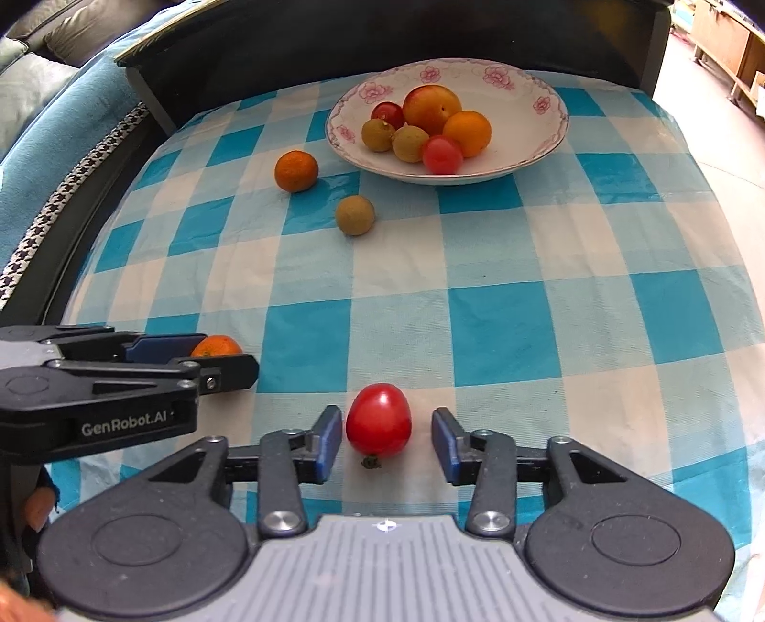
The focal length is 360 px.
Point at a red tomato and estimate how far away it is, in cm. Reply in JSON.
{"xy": [379, 421], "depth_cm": 13.2}
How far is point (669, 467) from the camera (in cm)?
12.5
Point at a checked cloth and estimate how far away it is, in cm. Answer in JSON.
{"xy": [526, 326], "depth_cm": 17.8}
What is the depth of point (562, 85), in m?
0.259
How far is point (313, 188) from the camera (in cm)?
25.5
